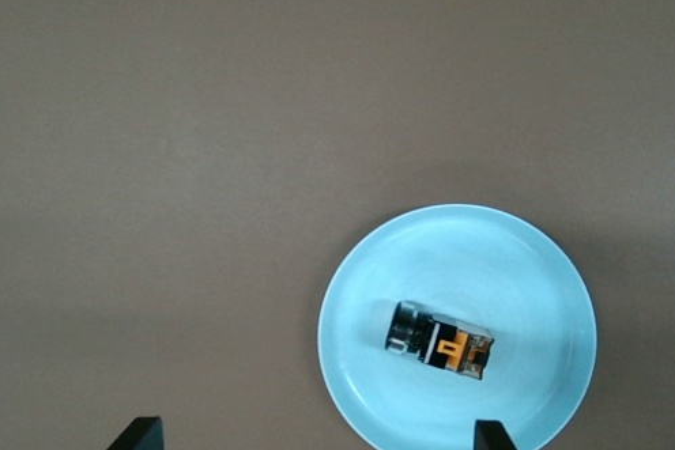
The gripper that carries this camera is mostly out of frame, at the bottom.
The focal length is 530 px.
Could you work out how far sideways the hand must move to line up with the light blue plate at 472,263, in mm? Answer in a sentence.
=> Centering the tool tip on the light blue plate at 472,263 calls for a sideways translation of 94 mm right.
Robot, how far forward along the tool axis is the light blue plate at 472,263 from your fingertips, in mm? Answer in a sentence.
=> The forward offset of the light blue plate at 472,263 from the gripper's fingertips along the gripper's axis is 205 mm.
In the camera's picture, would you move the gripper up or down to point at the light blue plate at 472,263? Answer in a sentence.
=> The gripper, to aim squarely at the light blue plate at 472,263, must move in the image up.
